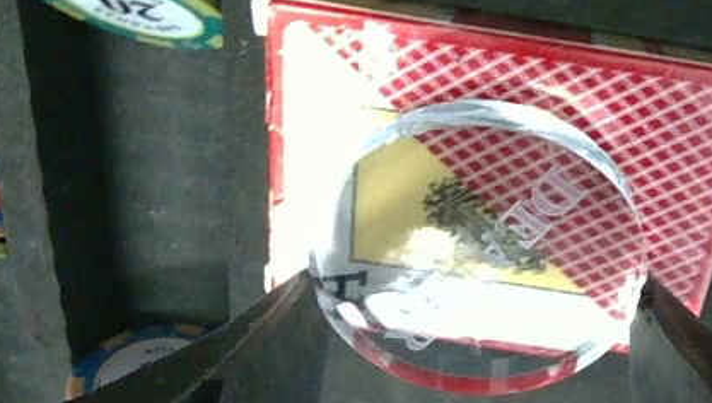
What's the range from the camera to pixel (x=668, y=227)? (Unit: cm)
Close to 13.5 centimetres.
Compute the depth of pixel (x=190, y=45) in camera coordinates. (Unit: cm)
About 17.0 centimetres.
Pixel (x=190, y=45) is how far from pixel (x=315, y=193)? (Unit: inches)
~1.8 inches
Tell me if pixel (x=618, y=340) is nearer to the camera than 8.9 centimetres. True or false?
false
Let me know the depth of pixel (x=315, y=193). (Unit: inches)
About 5.9 inches from the camera.
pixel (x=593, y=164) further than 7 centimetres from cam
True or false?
true
